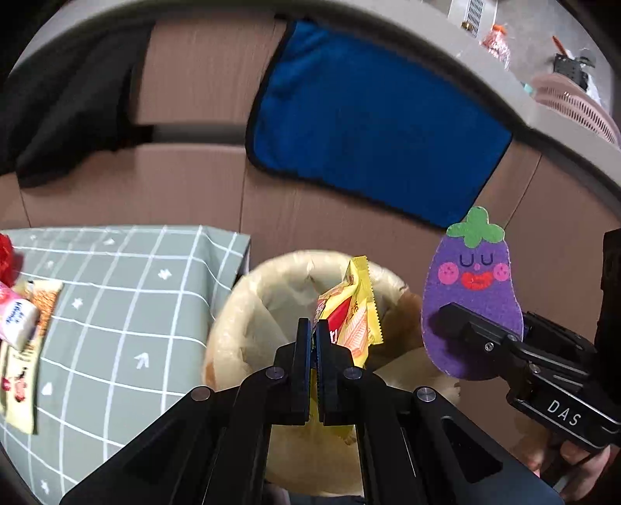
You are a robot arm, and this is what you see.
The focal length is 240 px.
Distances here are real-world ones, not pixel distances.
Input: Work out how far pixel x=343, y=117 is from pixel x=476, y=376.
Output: 0.261 metres
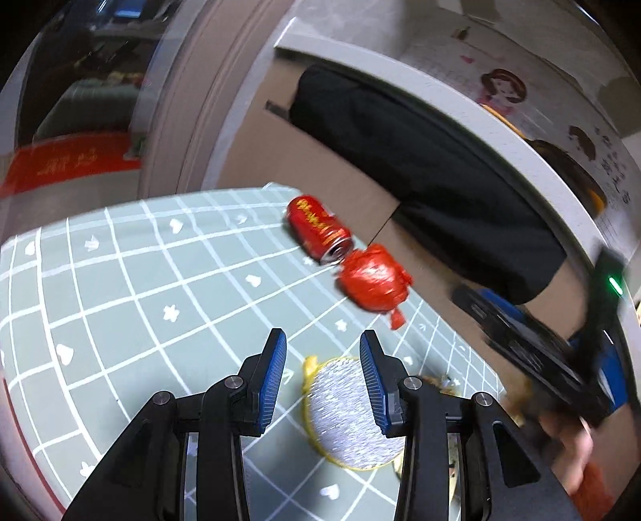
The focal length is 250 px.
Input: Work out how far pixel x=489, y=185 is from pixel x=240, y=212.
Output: 0.391 metres
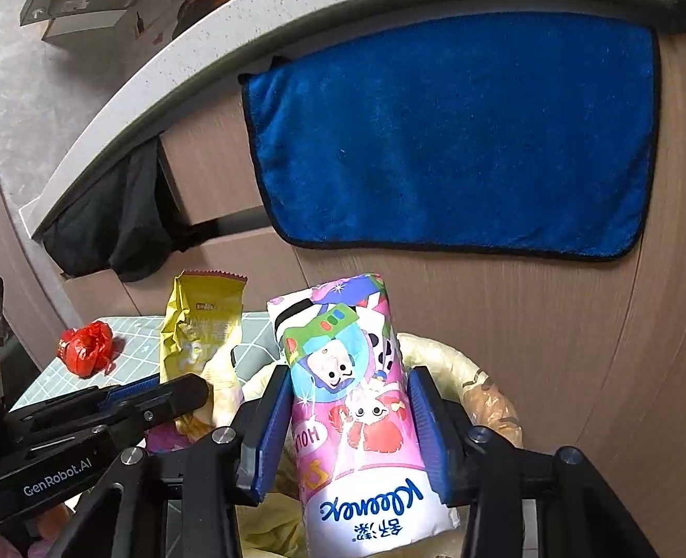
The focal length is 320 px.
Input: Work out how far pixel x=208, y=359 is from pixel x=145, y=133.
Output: 0.335 metres
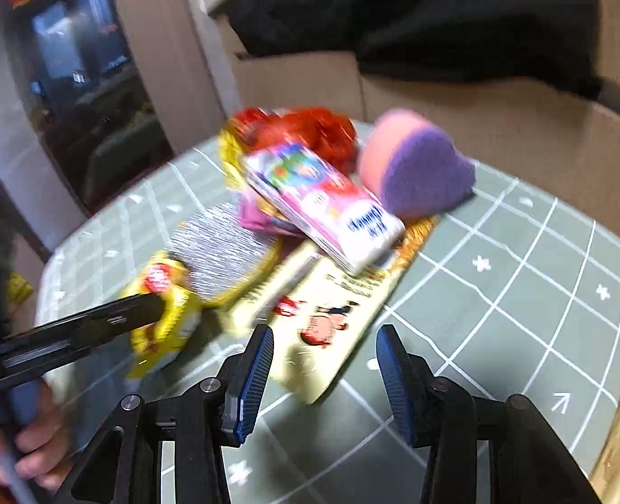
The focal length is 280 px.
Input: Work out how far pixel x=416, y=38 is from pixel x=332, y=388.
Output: 0.314 metres
